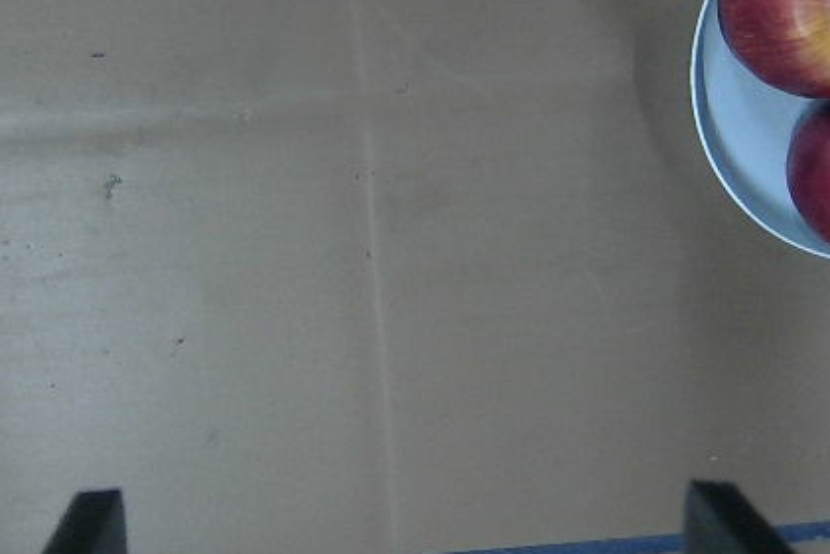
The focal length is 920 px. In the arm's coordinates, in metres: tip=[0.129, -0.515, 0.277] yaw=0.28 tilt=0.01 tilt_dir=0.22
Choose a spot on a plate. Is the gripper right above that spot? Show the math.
Plate: at (746, 119)
Spot straight below the gripper: (353, 240)
Error right in the picture ≈ 0.182 m
Error up in the picture ≈ 0.054 m
Picture right, in the arm's axes = (cos(yaw), sin(yaw)) = (cos(0.28), sin(0.28)) = (0.961, 0.276)
Picture up, in the arm's axes = (-sin(yaw), cos(yaw)) = (-0.276, 0.961)
Move = error right × picture right + error up × picture up = 0.182 × (0.961, 0.276) + 0.054 × (-0.276, 0.961) = (0.160, 0.102) m
Target = tip + move = (0.129, -0.515) + (0.160, 0.102) = (0.289, -0.413) m
Distance to move = √(0.160² + 0.102²) = 0.190 m
Lined up (within 0.02 m)? 0.190 ≥ 0.02, so no
